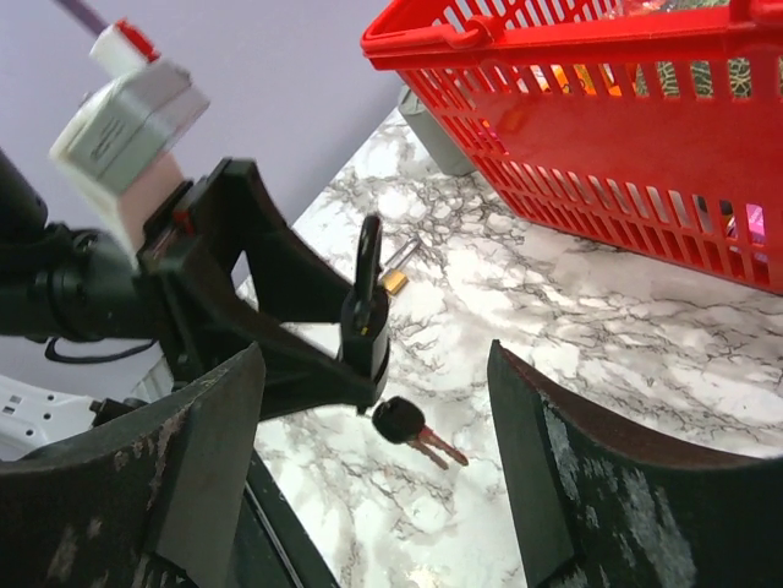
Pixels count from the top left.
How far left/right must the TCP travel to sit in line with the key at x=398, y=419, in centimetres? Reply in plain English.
About 0.9 centimeters right, I think.
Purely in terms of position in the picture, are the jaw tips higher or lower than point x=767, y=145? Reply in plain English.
The jaw tips are lower in the picture.
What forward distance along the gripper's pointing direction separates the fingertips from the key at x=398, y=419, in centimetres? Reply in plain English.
Around 5.4 centimeters to go.
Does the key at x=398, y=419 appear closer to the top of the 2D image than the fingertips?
No.
